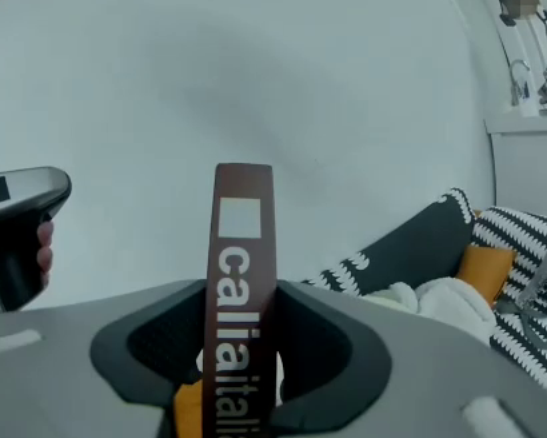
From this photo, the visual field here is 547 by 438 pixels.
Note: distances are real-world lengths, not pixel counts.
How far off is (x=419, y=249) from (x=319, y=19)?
29.48 inches

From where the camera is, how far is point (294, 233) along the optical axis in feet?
1.821

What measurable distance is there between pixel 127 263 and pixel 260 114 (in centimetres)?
53.1

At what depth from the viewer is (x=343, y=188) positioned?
558 millimetres

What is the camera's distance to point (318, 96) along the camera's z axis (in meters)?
0.476

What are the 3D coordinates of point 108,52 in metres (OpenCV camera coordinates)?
(-0.422, -0.417, 0.315)

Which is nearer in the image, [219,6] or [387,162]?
[219,6]

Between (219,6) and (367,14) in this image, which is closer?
(219,6)

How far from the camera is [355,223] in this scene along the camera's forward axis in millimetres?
594

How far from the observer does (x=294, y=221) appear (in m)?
0.547

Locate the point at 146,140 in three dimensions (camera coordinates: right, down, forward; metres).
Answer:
(-0.306, -0.181, 0.409)

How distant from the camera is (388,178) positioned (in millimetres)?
588

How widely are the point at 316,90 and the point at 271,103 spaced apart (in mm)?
133

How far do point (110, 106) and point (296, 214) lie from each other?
56.3 cm

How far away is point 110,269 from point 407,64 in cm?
112.5

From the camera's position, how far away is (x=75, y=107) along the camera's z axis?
333 millimetres

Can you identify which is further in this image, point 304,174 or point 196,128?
point 304,174

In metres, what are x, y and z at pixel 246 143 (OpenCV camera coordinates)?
(-0.064, -0.182, 0.467)

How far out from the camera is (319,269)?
1.971ft

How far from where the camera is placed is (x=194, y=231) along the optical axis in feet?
1.620

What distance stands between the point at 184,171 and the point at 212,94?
203mm
